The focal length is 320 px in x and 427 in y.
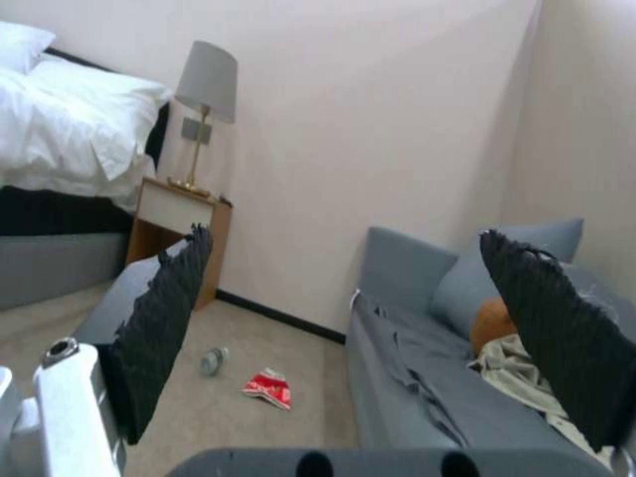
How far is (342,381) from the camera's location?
150.8 centimetres

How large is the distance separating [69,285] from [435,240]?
74.18 inches

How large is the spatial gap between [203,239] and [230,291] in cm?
197.1

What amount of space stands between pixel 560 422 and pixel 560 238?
2.190ft

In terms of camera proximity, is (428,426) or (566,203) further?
(566,203)

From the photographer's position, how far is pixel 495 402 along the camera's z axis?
2.307ft

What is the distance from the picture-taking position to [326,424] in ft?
3.688

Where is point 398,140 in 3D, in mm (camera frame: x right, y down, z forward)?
(493, -455, 1994)

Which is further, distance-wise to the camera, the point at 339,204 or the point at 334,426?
the point at 339,204

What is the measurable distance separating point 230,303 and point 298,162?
0.777 meters

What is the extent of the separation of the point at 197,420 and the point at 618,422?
3.295 ft

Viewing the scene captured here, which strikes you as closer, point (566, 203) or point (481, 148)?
point (566, 203)

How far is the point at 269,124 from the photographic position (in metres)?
2.011

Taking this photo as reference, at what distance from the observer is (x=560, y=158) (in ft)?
5.133

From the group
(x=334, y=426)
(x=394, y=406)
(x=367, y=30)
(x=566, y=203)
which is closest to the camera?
(x=394, y=406)

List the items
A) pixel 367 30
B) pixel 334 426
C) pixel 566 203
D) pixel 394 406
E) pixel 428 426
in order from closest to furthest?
pixel 428 426, pixel 394 406, pixel 334 426, pixel 566 203, pixel 367 30

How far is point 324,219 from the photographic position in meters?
2.003

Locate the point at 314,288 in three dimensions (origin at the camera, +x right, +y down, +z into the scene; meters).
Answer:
(-0.026, 0.229, 2.001)

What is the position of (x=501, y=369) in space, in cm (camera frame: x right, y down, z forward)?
(49.5, 26.5, 87.0)

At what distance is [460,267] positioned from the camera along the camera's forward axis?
1.599 m

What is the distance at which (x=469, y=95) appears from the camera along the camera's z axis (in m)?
1.994

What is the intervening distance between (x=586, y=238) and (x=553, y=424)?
3.111 ft

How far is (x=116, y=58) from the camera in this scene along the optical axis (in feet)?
6.575
